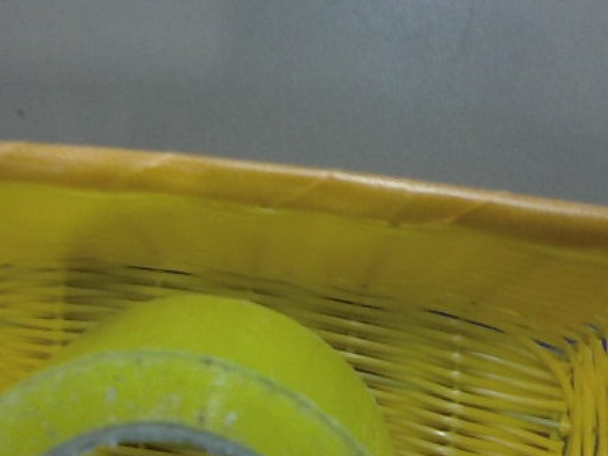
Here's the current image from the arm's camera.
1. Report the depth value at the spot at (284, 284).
22.5 centimeters
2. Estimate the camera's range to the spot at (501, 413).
22.1 centimeters
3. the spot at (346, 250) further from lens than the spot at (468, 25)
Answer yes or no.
No
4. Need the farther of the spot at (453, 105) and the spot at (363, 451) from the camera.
The spot at (453, 105)
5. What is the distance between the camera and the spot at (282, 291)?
22.5 centimeters
